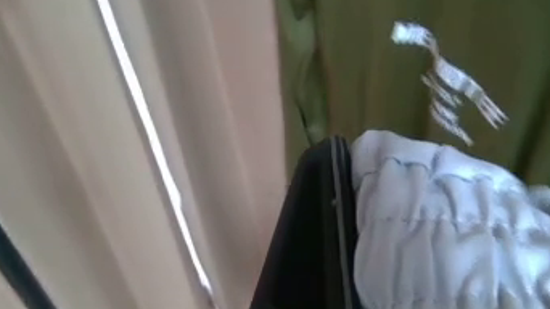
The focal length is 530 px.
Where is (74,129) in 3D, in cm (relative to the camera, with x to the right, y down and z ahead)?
(-26.3, -3.2, 71.5)

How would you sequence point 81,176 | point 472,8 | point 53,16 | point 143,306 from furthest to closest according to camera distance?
point 143,306, point 81,176, point 53,16, point 472,8

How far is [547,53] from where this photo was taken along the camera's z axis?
38.4 centimetres

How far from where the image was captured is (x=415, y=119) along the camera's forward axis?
50.7 centimetres

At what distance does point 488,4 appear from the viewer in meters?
0.394

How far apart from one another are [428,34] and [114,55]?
14.83 inches

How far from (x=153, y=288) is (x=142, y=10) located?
51.8 cm

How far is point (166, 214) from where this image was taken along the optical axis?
2.678ft

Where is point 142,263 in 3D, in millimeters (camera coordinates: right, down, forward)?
(-221, 183, 889)

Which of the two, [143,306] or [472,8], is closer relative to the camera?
[472,8]

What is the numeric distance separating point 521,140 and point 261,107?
39.9 cm

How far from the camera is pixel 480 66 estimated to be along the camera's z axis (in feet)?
1.401

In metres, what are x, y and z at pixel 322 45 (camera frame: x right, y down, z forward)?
(0.048, -0.108, 0.530)

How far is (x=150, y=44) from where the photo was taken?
0.637m

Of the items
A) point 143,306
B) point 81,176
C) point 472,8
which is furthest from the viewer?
point 143,306

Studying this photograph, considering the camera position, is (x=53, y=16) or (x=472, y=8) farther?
(x=53, y=16)

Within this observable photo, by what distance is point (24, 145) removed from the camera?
703 mm

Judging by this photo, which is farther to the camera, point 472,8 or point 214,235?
point 214,235

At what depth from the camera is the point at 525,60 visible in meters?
0.398

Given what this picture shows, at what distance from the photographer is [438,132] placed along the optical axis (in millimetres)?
494

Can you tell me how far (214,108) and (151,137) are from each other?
0.094m

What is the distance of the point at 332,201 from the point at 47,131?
2.248 feet

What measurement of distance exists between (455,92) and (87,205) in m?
0.577
